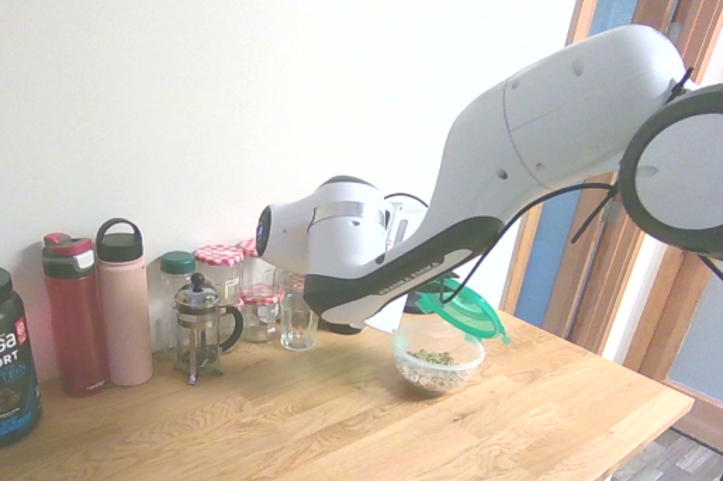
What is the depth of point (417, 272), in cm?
56.9
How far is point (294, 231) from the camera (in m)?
0.70
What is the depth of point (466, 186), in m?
0.50
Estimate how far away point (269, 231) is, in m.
0.72
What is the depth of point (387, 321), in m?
0.85
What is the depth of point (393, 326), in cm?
85.5
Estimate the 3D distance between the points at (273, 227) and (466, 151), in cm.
28.2
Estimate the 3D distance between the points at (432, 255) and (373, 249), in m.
0.12
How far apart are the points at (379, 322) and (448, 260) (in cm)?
29.7
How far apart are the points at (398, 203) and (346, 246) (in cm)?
19.8
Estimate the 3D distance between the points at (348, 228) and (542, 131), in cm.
25.5
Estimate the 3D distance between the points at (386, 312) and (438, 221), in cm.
32.3
